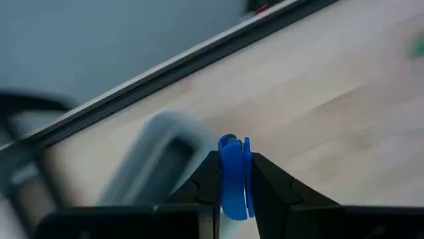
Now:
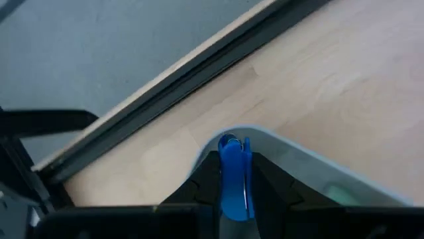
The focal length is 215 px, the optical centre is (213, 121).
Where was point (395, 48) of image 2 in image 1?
[269, 82]
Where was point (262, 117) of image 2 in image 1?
[192, 114]
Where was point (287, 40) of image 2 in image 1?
[212, 69]
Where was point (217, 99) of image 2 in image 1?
[166, 100]
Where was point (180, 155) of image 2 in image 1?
[137, 133]
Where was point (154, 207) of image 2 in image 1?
on the gripper
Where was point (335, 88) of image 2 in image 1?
[236, 101]
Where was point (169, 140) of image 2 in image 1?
[131, 123]
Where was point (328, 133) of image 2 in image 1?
[230, 127]
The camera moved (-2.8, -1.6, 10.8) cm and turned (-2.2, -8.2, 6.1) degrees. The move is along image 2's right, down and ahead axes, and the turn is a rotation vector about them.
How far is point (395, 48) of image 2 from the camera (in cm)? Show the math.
Same point in image 1: (269, 82)
Lens distortion: small
Corrected for the turn = (269, 82) rotated by (2.2, 8.2, -6.1) degrees = (299, 64)
Shift in x = 299 - 395 = -96 px
Pixels from centre = 299 - 213 = 86 px
Depth = (focal length · move right - pixels from centre · move ahead) / shift = (215 · (-2.8) - 86 · 10.8) / (-96) = (-602 - 928.8) / (-96) = -1530.8 / (-96) = 15.9 cm
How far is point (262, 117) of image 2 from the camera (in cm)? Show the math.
Same point in image 1: (192, 114)
Lens distortion: small
Corrected for the turn = (192, 114) rotated by (2.2, 8.2, -6.1) degrees = (222, 106)
Shift in x = 222 - 262 = -40 px
Pixels from centre = 222 - 213 = 9 px
Depth = (focal length · move right - pixels from centre · move ahead) / shift = (215 · (-2.8) - 9 · 10.8) / (-40) = (-602 - 97.2) / (-40) = -699.2 / (-40) = 17.5 cm
